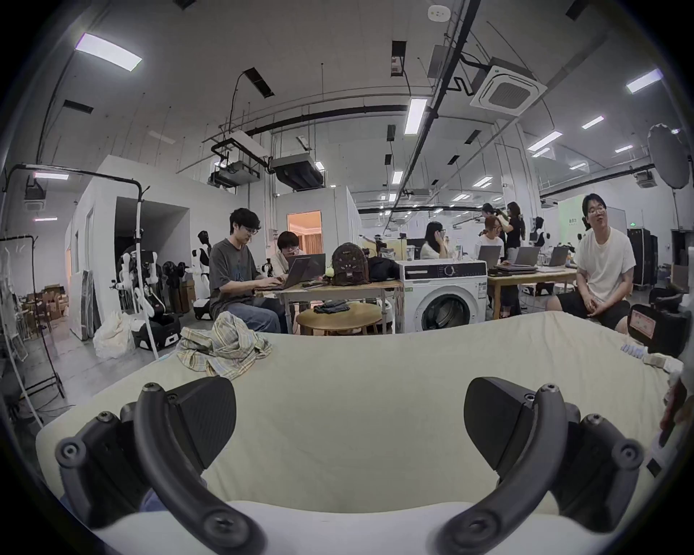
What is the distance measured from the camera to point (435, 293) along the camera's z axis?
121.2 cm

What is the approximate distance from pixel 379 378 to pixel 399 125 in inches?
285.46

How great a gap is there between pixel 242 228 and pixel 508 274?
1923 mm

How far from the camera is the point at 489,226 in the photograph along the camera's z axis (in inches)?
75.23

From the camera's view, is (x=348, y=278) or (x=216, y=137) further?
(x=216, y=137)

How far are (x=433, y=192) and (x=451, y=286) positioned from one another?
314.43 inches

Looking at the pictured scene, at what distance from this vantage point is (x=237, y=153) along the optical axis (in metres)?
4.399

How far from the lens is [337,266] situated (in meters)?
1.285

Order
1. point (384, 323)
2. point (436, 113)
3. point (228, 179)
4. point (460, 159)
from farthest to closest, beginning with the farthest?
point (460, 159)
point (228, 179)
point (436, 113)
point (384, 323)

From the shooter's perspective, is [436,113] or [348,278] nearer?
[348,278]

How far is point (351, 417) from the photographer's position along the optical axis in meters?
0.384

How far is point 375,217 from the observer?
7.698 meters

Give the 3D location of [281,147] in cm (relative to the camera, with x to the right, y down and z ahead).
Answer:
(-207.4, -412.1, 547.0)

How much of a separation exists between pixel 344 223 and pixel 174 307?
5101 millimetres

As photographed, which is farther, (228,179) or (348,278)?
(228,179)

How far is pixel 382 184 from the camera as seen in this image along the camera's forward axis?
7417 mm

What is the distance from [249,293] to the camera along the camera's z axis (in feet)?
4.696

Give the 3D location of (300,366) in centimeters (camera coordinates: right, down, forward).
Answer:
(-15.3, 28.9, 62.6)

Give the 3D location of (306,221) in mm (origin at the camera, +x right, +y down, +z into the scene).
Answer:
(-1294, -1810, 6309)

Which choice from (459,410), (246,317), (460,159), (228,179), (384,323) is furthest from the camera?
(460,159)

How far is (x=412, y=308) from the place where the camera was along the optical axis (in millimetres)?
1245

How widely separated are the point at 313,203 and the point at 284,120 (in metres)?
3.011

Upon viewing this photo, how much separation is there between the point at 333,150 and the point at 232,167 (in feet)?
12.458
